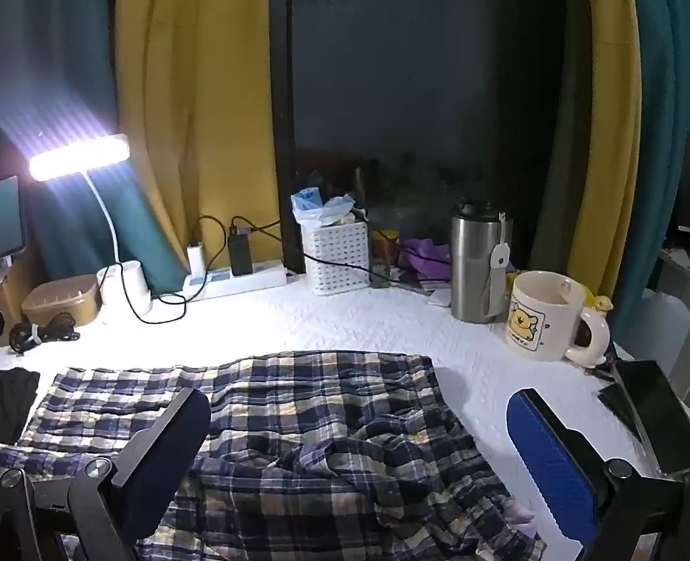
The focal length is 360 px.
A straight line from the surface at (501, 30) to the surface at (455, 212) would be 0.49 m long.
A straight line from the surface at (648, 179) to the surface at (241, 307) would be 0.87 m long.
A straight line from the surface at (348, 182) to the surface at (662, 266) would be 0.94 m long.
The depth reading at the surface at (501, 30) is 0.56 m.
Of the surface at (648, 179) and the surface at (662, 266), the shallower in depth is the surface at (648, 179).
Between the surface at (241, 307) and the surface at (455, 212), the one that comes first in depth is the surface at (455, 212).
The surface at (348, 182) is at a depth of 0.65 m.
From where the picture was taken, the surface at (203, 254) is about 0.62 m away.
